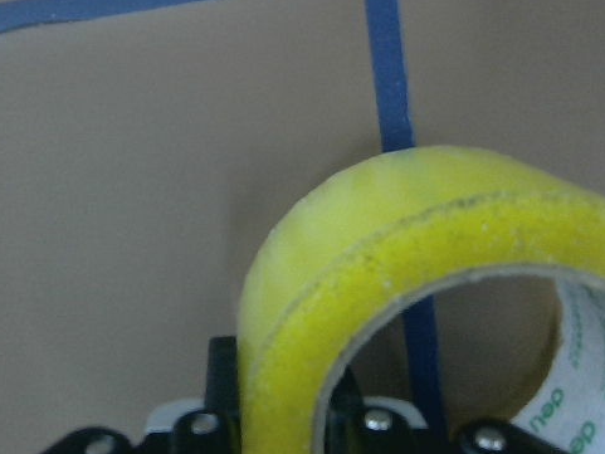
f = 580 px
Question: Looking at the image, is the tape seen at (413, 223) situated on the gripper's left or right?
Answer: right

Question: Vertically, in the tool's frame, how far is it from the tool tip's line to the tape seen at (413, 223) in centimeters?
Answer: up 5.0

